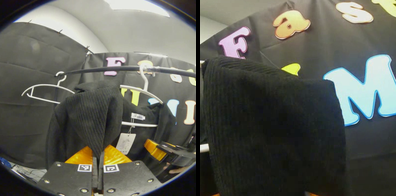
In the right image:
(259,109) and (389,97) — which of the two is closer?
(259,109)

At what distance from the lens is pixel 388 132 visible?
0.552 metres

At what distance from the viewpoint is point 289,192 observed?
0.345ft

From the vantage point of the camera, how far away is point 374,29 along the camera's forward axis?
2.259 ft

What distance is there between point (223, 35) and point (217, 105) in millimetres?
1268

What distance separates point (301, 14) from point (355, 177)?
1.024m

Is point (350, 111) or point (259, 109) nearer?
point (259, 109)

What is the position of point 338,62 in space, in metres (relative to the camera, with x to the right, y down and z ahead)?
(0.198, -0.198, 0.727)

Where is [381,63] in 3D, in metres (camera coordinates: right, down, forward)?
(0.384, -0.194, 0.639)

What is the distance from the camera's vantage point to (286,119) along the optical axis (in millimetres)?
122

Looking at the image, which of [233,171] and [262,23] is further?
[262,23]

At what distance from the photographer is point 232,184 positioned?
0.280ft

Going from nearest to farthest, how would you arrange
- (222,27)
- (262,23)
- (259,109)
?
(259,109) → (262,23) → (222,27)

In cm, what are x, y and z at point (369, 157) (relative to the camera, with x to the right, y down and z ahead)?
(30.2, 24.9, 54.8)

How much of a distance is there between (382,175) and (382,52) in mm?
610

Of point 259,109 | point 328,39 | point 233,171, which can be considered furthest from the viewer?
point 328,39

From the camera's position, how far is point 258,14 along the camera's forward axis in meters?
1.012

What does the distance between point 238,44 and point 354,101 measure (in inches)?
34.03

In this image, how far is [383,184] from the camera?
19.27 inches

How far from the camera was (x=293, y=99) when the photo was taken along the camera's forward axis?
0.127 meters

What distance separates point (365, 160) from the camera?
550 mm

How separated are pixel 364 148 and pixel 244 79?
601 mm

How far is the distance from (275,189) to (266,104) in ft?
0.245
